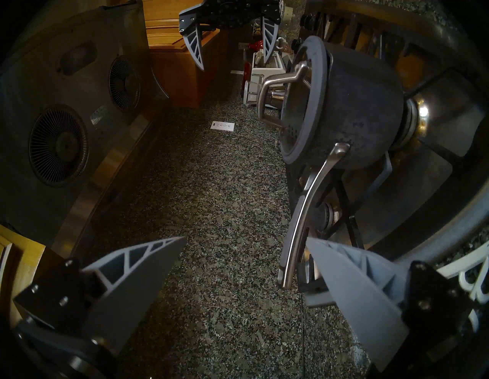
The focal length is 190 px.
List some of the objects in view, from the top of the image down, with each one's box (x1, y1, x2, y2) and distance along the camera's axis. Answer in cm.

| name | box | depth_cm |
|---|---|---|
| wooden cabinet | [143, 0, 227, 108] | 83.5 |
| white appliance | [243, 50, 286, 109] | 95.9 |
| red object | [241, 62, 252, 97] | 94.6 |
| white paper card | [210, 121, 235, 131] | 90.2 |

